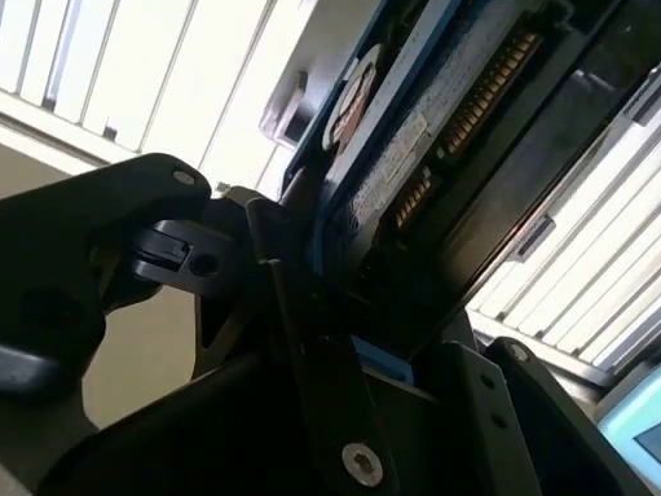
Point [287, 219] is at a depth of 13cm.
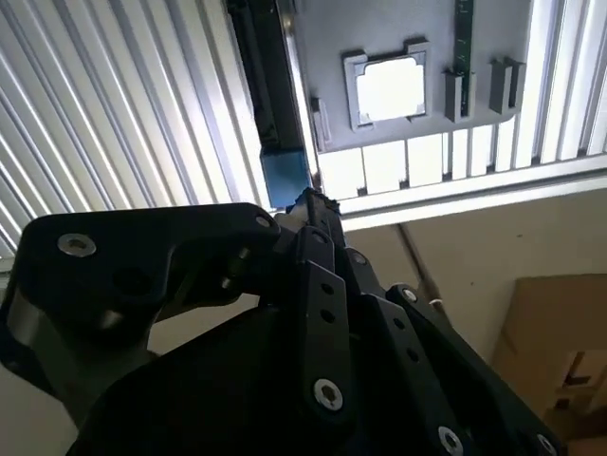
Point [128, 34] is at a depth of 28cm.
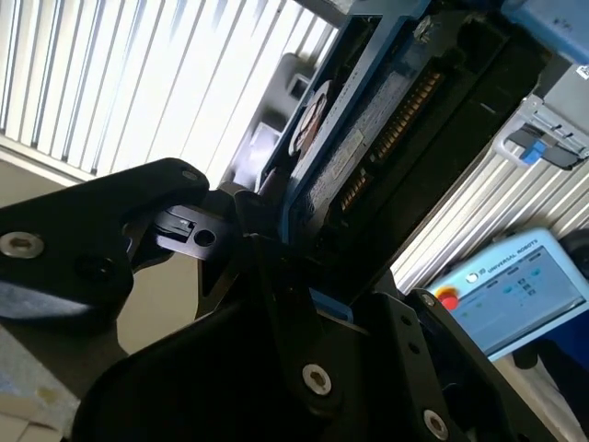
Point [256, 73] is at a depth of 44cm.
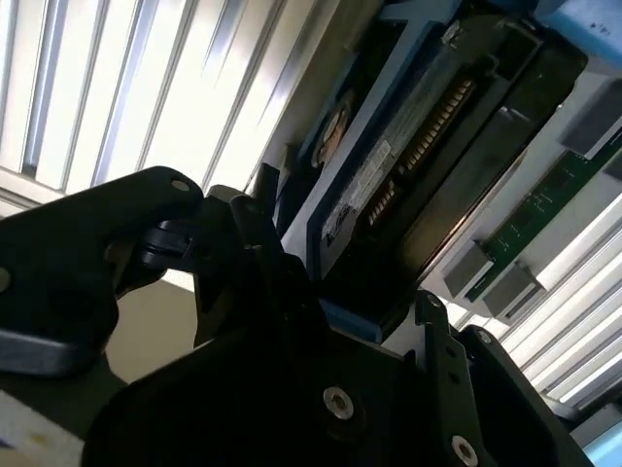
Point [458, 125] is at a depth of 7cm.
